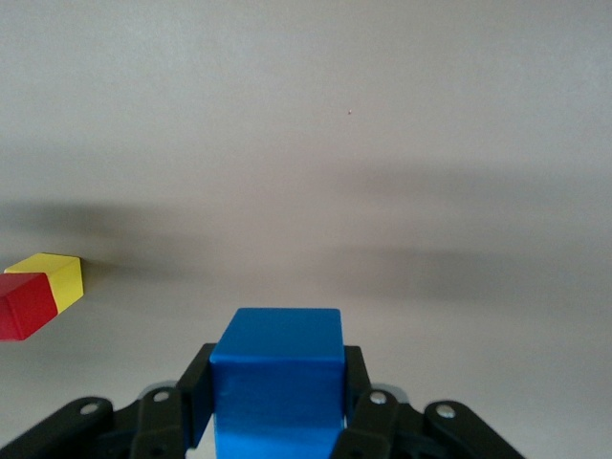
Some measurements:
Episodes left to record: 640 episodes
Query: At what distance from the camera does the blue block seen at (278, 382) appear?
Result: The estimated depth of the blue block seen at (278, 382) from the camera is 133 millimeters.
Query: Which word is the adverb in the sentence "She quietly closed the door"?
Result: Quietly
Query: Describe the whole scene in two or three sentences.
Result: A black gripper at the bottom of the view has a blue block between its jaws, above a plain pale grey surface. At the left edge, a red block and a yellow block sit right next to each other. Soft shadows fall across the otherwise mostly empty surface.
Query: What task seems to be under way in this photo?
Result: A gripper seems to be picking up or moving a coloured block.
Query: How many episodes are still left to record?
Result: 640 episodes
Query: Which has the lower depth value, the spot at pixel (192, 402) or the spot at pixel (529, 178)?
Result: Between the spot at pixel (192, 402) and the spot at pixel (529, 178), the one closer to the camera is the spot at pixel (192, 402).
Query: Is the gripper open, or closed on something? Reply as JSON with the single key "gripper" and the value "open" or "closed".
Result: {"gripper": "closed"}
